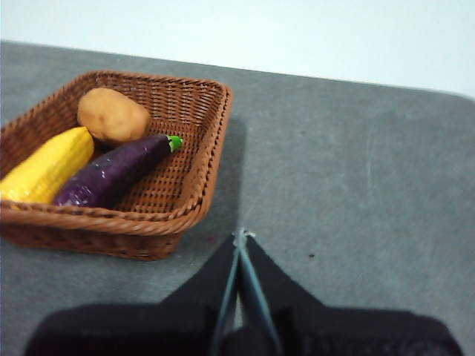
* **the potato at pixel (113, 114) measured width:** 5 centimeters
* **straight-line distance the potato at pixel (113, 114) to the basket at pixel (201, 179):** 14 centimeters
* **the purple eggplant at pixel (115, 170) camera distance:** 28 centimeters
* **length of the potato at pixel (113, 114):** 8 centimeters
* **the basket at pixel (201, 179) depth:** 26 centimeters
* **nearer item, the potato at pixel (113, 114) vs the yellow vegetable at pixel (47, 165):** the yellow vegetable
